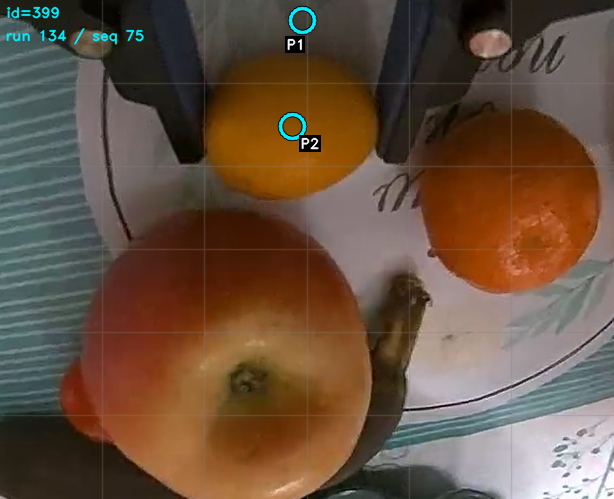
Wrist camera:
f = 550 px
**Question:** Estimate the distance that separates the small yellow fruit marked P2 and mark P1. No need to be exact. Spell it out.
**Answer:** Four centimetres.

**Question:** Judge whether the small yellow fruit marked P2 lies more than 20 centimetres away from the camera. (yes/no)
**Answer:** No.

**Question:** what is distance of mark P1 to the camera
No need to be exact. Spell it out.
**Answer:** Twelve centimetres.

